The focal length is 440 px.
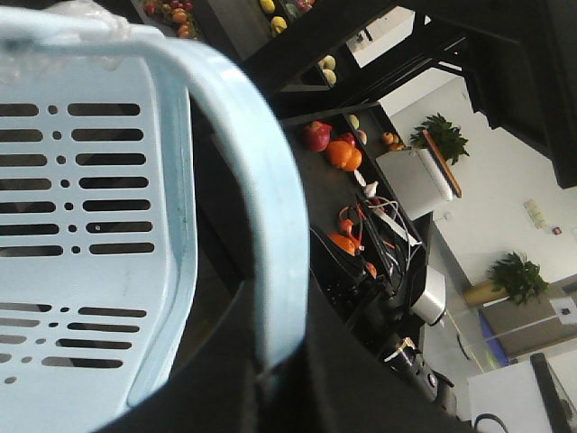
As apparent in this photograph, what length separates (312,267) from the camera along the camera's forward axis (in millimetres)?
483

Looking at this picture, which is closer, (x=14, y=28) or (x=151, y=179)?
(x=14, y=28)

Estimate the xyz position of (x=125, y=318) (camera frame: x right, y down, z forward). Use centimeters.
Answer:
(-10.0, 7.8, 29.3)

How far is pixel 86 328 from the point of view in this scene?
0.957ft

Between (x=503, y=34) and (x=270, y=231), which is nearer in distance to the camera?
(x=270, y=231)

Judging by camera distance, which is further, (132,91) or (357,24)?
(357,24)

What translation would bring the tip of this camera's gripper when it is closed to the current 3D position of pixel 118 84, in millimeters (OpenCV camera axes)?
(-93, -97, 140)

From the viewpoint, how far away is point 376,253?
5.049 feet

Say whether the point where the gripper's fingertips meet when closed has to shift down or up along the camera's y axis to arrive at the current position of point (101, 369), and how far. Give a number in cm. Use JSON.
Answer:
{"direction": "down", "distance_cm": 7.2}

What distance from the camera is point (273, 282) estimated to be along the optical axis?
93mm

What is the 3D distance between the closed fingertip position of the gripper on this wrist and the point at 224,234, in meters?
0.746

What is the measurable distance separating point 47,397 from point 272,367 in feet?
0.703

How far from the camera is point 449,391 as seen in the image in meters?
0.504

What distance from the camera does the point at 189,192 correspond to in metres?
0.298

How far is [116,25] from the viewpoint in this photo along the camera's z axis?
0.565ft

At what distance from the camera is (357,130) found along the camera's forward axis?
220.3cm

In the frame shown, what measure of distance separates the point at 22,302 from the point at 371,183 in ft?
6.042

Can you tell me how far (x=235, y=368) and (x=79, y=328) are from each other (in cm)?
25.4

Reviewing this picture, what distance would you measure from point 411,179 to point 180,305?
87.13 inches

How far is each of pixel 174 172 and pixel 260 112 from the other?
204 millimetres

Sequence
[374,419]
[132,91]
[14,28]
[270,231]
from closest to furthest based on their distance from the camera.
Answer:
[374,419] < [270,231] < [14,28] < [132,91]

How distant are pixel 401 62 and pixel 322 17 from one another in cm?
117.8

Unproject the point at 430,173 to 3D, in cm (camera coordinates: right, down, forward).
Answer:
(79.0, -13.2, 233.5)

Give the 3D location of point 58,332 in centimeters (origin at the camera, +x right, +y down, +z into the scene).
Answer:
(-14.0, 8.4, 28.5)

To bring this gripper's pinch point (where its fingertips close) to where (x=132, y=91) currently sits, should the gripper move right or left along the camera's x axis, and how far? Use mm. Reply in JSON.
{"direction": "left", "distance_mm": 86}

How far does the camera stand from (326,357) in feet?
0.264

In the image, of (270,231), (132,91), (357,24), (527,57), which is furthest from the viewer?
(357,24)
